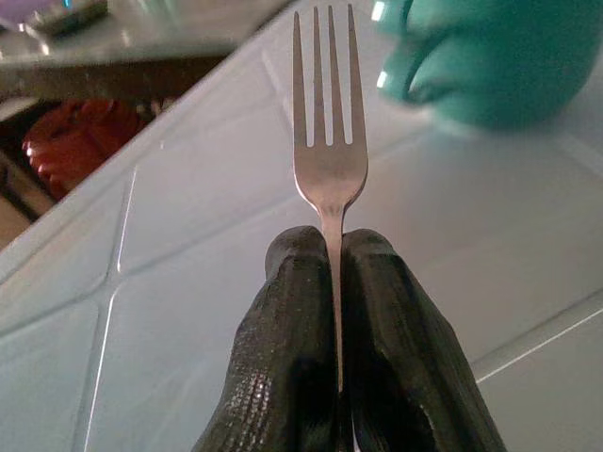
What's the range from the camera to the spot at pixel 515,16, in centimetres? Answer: 12.8 cm
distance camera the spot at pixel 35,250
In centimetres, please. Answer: 20.4 cm
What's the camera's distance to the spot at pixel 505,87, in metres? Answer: 0.148 m
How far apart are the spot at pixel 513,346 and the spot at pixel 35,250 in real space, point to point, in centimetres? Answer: 22.7 cm
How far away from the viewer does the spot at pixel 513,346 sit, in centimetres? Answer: 11.1 cm
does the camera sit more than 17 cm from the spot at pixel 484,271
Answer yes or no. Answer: no
